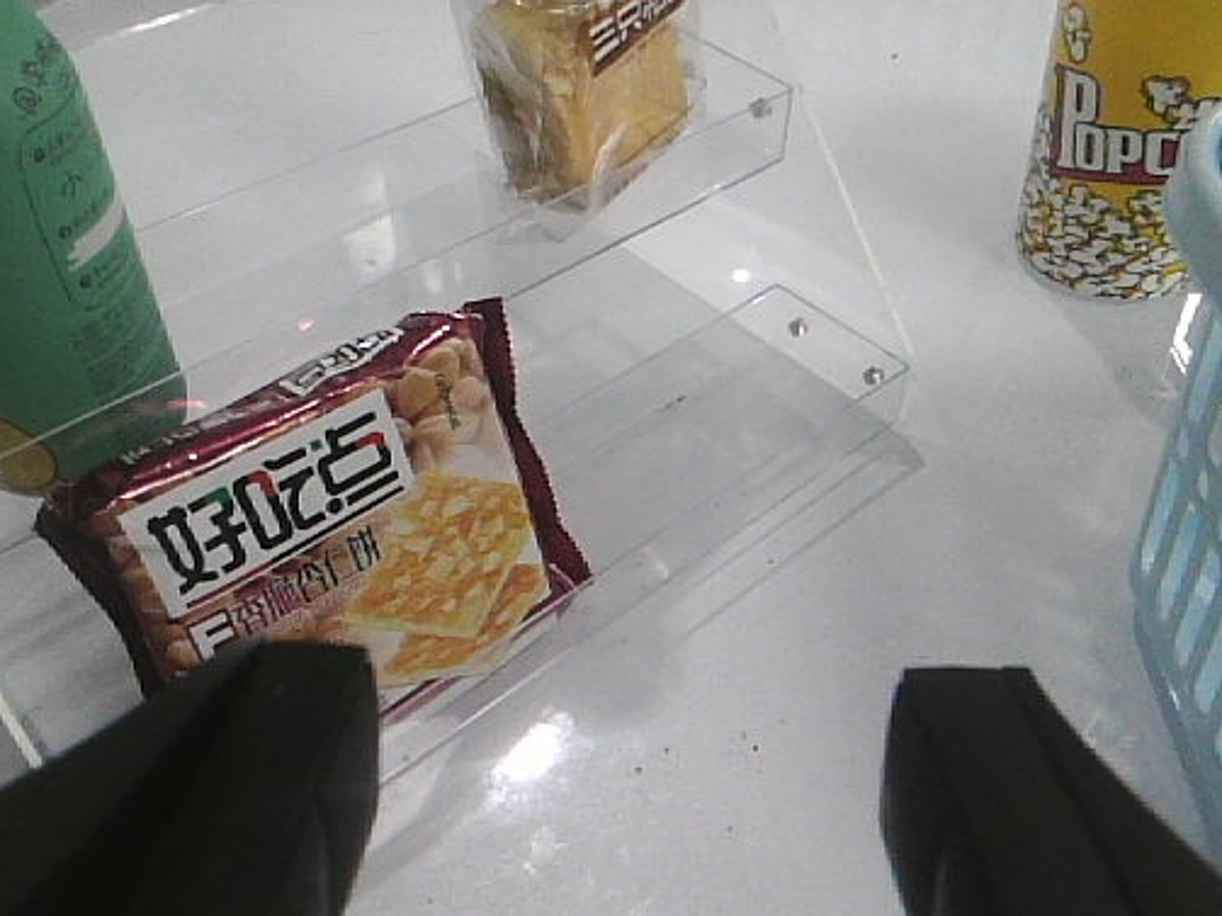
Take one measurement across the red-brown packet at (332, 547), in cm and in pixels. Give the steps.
Physical size ≈ 13.7 cm
Edges: (129, 649), (533, 447)
Size in the image = sqrt((533 - 129)^2 + (649 - 447)^2) = 452 px
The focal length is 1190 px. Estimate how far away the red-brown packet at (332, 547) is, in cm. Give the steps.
Depth = focal length * physical size / size in the image = 1190 * 13.7 / 452 = 36.1 cm
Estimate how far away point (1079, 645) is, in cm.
43.7
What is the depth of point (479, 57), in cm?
42.0
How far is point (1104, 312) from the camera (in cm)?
57.3
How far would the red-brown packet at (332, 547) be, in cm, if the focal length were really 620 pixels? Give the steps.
Depth = focal length * physical size / size in the image = 620 * 13.7 / 452 = 18.8 cm
